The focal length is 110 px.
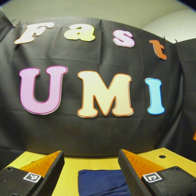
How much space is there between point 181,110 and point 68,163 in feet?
3.42

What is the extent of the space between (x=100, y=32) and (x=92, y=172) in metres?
1.02

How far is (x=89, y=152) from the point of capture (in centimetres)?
57.5

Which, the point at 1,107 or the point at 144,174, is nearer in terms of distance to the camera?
the point at 144,174

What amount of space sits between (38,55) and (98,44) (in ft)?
1.34

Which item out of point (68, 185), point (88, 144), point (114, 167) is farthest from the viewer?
point (88, 144)

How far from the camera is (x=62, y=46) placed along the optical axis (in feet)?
1.94

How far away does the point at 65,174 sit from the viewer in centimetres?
37.1

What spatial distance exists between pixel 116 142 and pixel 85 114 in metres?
0.28

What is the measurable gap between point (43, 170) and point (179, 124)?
1.06m

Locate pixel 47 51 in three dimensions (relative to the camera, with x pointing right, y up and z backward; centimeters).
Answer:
(-31.8, 35.2, -56.6)

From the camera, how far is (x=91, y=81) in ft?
1.98

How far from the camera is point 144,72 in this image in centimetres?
69.2

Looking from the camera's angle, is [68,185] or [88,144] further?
[88,144]

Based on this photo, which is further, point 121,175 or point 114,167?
point 114,167

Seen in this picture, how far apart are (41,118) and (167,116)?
901mm

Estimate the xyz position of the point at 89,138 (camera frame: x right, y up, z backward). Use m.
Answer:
(-0.046, -0.266, -0.576)

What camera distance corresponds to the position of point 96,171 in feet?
1.30

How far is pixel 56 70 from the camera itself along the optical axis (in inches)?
22.03

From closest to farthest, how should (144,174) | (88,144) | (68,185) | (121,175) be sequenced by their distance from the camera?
(144,174) → (68,185) → (121,175) → (88,144)

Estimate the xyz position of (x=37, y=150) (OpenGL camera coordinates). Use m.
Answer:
(-0.390, -0.380, -0.527)

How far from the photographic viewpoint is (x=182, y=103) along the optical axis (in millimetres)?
758

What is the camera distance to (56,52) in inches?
22.71
